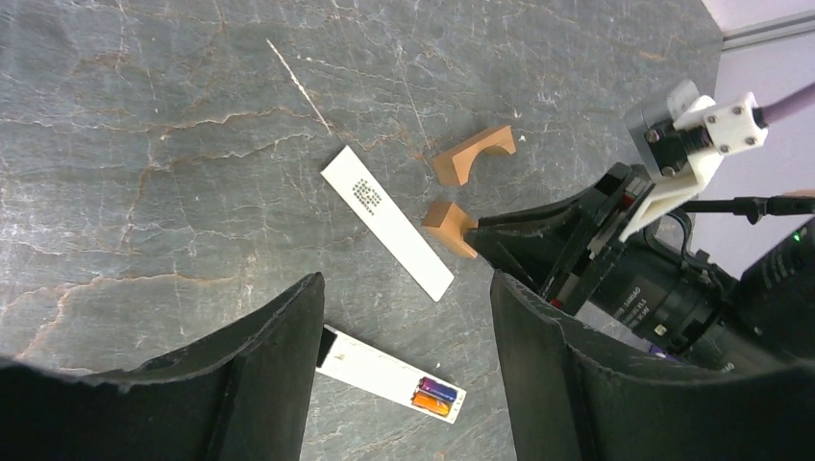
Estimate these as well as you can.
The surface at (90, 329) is 0 mm above the tabletop.
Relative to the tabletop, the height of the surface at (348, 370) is 23 mm.
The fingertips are 150 mm off the tabletop.
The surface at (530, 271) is 91 mm above the tabletop.
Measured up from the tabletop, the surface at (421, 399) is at 22 mm.
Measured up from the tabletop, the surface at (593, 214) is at 148 mm.
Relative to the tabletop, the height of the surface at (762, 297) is 219 mm.
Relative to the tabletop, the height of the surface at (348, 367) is 23 mm.
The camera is 267 mm above the tabletop.
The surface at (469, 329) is 0 mm above the tabletop.
